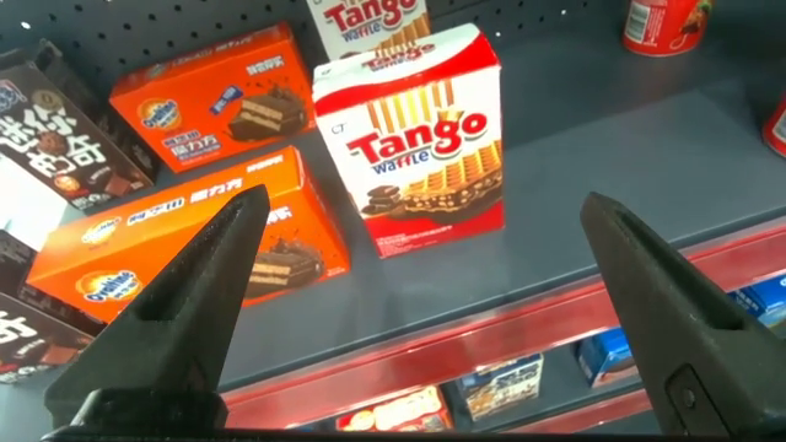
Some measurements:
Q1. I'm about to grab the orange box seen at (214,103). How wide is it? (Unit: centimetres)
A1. 10.0cm

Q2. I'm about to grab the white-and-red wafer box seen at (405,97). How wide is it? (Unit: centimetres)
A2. 9.6cm

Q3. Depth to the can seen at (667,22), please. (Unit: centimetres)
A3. 36.6cm

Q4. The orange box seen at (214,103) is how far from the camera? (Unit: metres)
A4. 0.382m

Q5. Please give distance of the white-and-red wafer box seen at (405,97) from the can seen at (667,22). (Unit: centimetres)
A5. 30.7cm

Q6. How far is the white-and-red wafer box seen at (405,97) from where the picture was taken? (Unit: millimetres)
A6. 209mm

